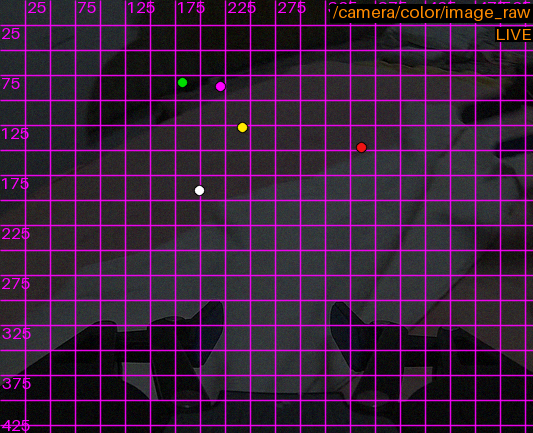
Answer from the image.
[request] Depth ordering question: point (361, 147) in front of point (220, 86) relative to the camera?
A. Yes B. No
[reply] A.
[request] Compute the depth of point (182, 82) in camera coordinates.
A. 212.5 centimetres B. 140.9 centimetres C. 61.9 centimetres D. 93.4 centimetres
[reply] B.
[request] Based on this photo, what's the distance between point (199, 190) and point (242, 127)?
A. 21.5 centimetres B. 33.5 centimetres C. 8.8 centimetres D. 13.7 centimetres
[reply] A.
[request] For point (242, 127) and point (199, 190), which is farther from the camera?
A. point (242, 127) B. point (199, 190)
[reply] A.
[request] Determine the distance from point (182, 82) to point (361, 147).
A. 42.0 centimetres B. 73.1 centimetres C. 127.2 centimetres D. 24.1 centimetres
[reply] C.
